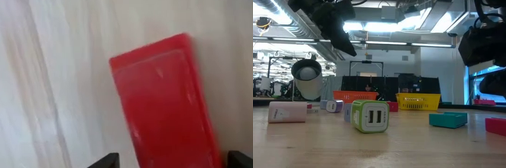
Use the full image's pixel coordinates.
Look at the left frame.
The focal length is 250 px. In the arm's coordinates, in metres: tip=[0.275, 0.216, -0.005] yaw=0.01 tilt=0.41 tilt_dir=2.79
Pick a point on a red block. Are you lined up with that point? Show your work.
Red block: at (167, 114)
Where the gripper would land: (176, 163)
Error right in the picture ≈ 0.000 m
Error up in the picture ≈ 0.024 m
Picture right, in the arm's axes = (cos(yaw), sin(yaw)) = (cos(0.01), sin(0.01)) = (1.000, 0.010)
Picture up, in the arm's axes = (-sin(yaw), cos(yaw)) = (-0.010, 1.000)
Move = error right × picture right + error up × picture up = 0.000 × (1.000, 0.010) + 0.024 × (-0.010, 1.000) = (0.000, 0.024) m
Target = tip + move = (0.275, 0.216) + (0.000, 0.024) = (0.275, 0.240) m
Length of the move = √(0.000² + 0.024²) = 0.024 m
Lined up (within 0.02 m)? 0.024 ≥ 0.02, so no
